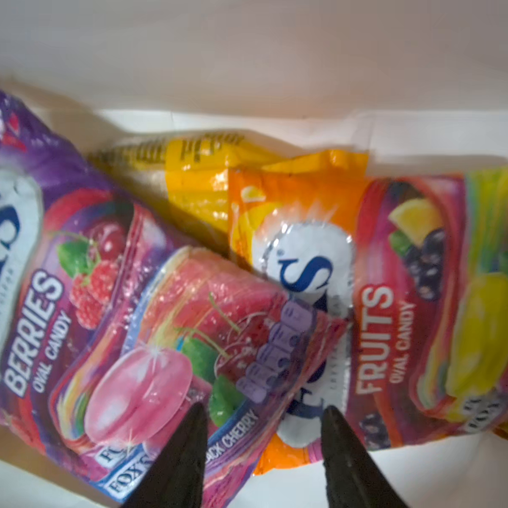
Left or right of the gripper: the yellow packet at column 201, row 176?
Left
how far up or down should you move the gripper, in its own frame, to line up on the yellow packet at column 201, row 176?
Up by 2.5 in
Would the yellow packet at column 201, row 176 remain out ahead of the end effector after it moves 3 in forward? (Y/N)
N
